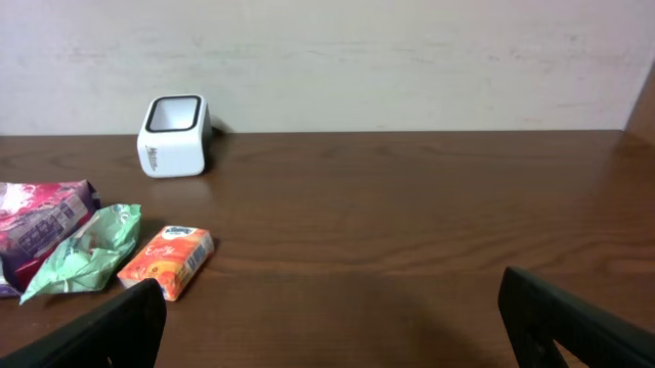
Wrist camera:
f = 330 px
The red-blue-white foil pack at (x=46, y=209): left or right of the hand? left
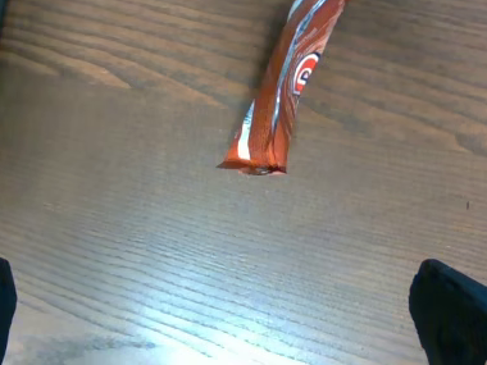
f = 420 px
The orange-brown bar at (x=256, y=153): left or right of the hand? right
